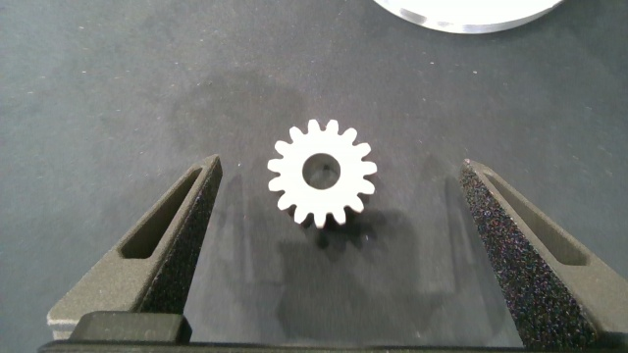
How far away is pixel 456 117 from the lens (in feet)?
0.505

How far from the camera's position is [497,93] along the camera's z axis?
0.156 m

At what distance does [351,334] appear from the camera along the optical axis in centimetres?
13.7

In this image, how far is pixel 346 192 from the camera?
12.1 cm

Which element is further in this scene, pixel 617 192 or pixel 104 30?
pixel 104 30

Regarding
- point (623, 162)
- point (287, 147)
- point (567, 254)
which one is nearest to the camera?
point (567, 254)

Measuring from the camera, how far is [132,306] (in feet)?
0.217

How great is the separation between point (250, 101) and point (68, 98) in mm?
95

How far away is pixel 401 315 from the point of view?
13.8cm

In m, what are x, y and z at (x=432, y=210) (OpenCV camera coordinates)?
(0.054, 0.016, 0.146)

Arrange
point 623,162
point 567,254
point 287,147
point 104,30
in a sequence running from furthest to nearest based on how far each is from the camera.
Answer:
point 104,30 > point 623,162 > point 287,147 > point 567,254

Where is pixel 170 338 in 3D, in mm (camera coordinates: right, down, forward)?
(-27, 31, 60)

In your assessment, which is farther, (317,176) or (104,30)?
(104,30)

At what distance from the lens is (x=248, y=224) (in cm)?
14.7

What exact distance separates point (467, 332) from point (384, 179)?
0.245 ft

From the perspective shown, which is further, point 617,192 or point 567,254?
point 617,192

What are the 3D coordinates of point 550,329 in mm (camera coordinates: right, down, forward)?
(57, 37, 76)

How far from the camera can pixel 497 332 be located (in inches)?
5.32

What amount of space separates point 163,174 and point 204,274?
0.170 ft

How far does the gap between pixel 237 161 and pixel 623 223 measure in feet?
0.586

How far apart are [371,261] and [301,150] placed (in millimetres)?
60

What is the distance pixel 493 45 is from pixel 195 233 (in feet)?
0.543

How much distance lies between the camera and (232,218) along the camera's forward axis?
0.148m
